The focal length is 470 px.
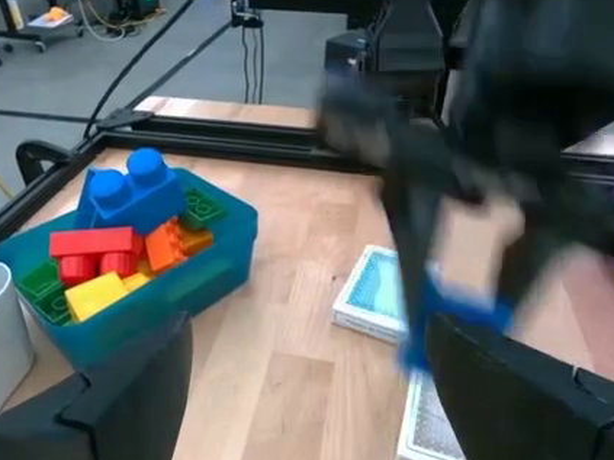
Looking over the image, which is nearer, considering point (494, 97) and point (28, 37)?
point (494, 97)

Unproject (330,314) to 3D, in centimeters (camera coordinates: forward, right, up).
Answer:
(39.2, 1.8, -7.0)

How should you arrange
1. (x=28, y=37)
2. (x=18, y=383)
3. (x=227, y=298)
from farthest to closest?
(x=28, y=37), (x=227, y=298), (x=18, y=383)

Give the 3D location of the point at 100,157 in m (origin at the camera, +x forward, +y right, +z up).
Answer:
(0.586, -0.266, 0.094)

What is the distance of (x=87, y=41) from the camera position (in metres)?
3.983

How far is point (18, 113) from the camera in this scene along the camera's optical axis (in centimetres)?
273.7

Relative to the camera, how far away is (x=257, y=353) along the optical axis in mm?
356

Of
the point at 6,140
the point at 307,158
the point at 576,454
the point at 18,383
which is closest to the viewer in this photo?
the point at 576,454

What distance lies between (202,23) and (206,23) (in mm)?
42

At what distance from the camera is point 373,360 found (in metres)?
0.355

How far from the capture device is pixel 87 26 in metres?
4.019

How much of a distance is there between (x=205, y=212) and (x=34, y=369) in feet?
0.600

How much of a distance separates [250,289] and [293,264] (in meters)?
0.051

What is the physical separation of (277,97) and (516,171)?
2841mm

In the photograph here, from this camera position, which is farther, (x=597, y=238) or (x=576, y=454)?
(x=597, y=238)

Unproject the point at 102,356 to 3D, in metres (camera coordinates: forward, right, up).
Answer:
(0.317, -0.144, -0.089)

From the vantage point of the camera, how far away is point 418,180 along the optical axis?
21.3cm

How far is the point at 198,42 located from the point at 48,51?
1.245 meters

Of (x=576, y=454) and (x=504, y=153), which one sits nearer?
(x=576, y=454)

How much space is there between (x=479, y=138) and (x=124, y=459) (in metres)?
0.204

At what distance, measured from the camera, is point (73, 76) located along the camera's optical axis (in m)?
3.280

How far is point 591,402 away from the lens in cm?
6.7

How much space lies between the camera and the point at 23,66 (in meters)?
3.441
